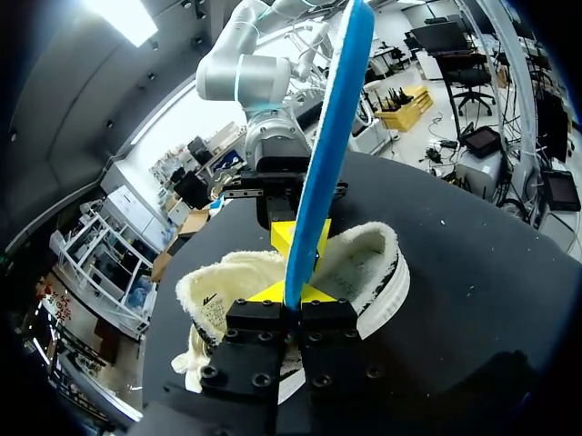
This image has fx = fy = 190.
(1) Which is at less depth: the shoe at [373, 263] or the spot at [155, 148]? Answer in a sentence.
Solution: I'd say the shoe at [373, 263].
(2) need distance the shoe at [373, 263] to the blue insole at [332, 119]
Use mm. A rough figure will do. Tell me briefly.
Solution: 155 millimeters
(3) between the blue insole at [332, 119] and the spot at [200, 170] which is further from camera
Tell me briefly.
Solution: Looks like the spot at [200, 170].
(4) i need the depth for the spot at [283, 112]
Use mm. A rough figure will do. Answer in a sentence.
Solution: The depth is 287 millimeters.
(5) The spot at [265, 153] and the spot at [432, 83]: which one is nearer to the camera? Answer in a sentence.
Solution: I'd say the spot at [265, 153].
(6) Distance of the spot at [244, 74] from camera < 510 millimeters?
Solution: Yep.
